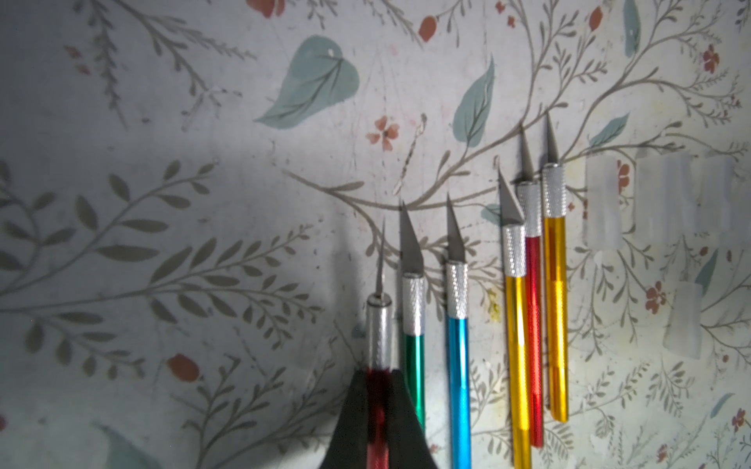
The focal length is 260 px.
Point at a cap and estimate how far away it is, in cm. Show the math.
Pixel: (603, 202)
Opposite edges: (598, 154), (603, 250)
Apparent size = sqrt((603 - 598)^2 + (250 - 154)^2) = 96 px
True size ≈ 4.3 cm
Depth = focal length * true size / apparent size = 260 * 4.3 / 96 = 11.6 cm
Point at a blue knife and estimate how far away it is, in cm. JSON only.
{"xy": [458, 366], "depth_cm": 10.3}
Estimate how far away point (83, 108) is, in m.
0.07
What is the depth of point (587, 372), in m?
0.14
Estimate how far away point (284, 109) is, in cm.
7.9
